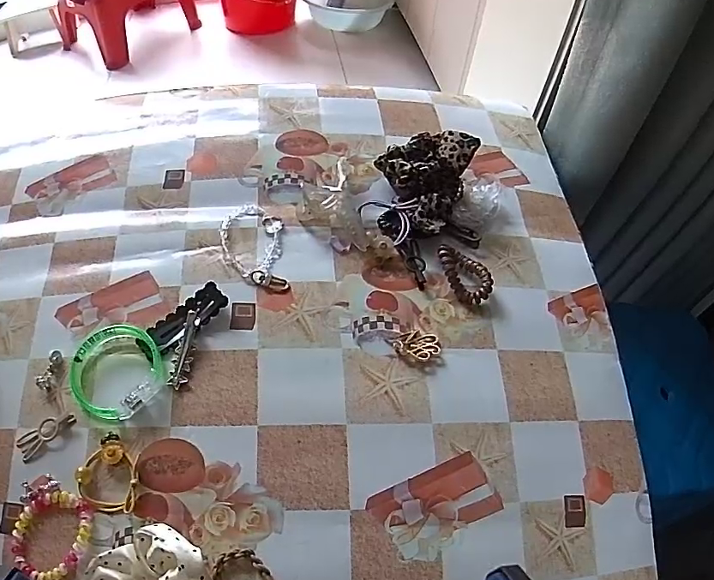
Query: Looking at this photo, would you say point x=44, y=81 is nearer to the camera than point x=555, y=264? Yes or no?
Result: No
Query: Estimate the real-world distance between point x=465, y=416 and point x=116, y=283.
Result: Approximately 12.4 in
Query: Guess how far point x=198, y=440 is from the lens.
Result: Approximately 14.1 in
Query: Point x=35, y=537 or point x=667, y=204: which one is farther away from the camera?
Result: Point x=667, y=204
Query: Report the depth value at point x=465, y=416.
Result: Approximately 15.6 in
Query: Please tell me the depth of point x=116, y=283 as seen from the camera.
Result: Approximately 16.9 in
